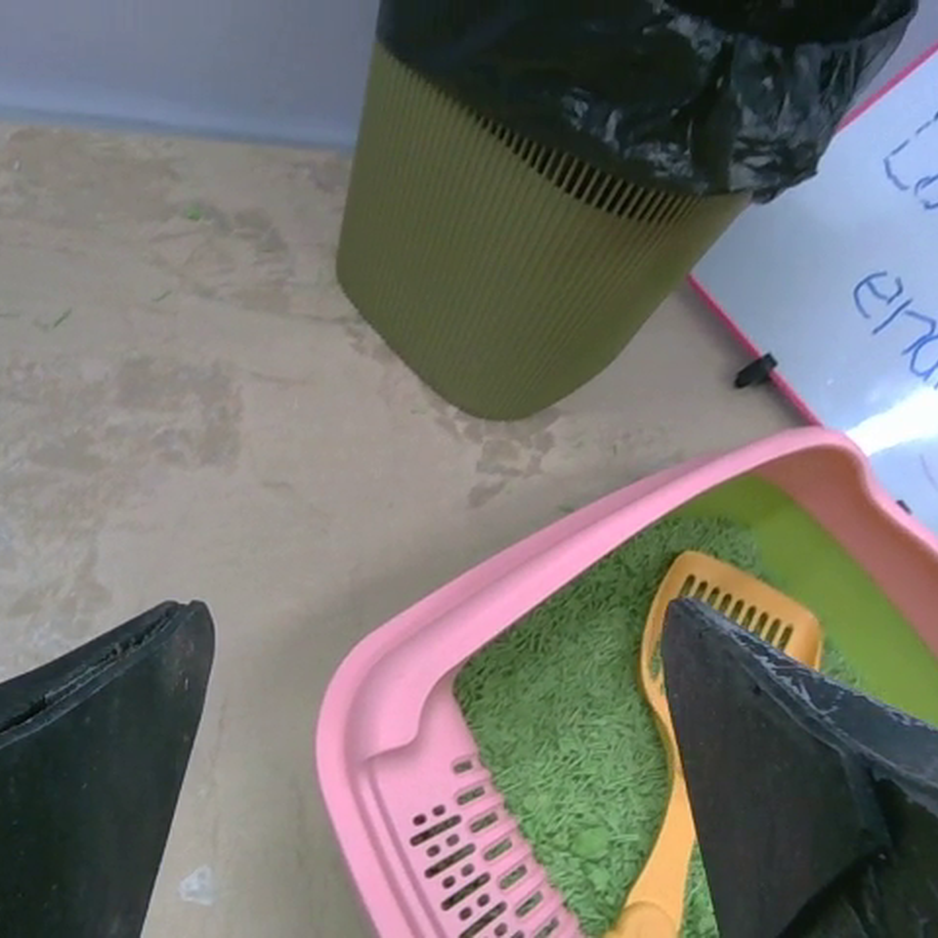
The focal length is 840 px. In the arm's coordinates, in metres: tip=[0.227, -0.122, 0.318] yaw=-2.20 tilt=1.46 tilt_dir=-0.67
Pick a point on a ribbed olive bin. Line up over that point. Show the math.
Ribbed olive bin: pixel (514, 255)
Where the gripper would land: (243, 898)
Gap right in the picture ≈ 0.081 m
Gap up in the picture ≈ 0.301 m
Picture right, in the arm's axes = (cos(yaw), sin(yaw)) = (cos(-2.20), sin(-2.20)) = (-0.589, -0.808)
Picture up, in the arm's axes = (-sin(yaw), cos(yaw)) = (0.808, -0.589)
Move = gap right · picture right + gap up · picture up = 0.081 · (-0.589, -0.808) + 0.301 · (0.808, -0.589) = (0.195, -0.243) m
Target = tip + move = (0.227, -0.122) + (0.195, -0.243) = (0.422, -0.365) m
Length of the move = √(0.195² + (-0.243)²) = 0.312 m
Lined up already (within 0.02 m)? 0.312 ≥ 0.02, so no
